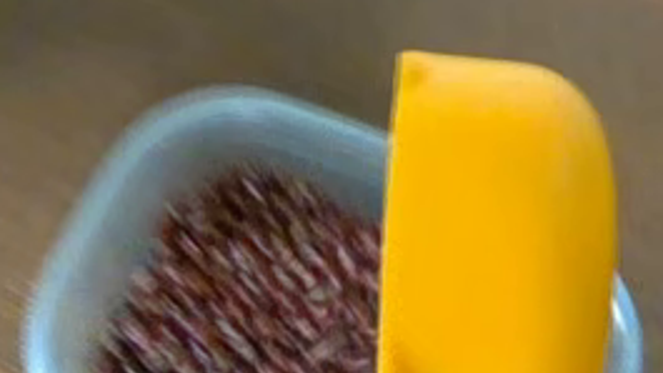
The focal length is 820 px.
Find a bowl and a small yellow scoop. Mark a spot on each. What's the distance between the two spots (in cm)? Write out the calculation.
Bowl: at (221, 128), depth ~ 23.6 cm
Small yellow scoop: at (499, 176), depth ~ 10.0 cm
Gap in the image plane ~ 7.1 cm
Depth gap = 23.6 - 10.0 = 13.6 cm
Total distance = sqrt(gap in the image plane**2 + depth gap**2) = sqrt(7.1**2 + 13.6**2) = 15.3 cm
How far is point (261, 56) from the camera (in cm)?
32.5
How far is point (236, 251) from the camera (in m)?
0.254
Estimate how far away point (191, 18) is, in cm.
32.6
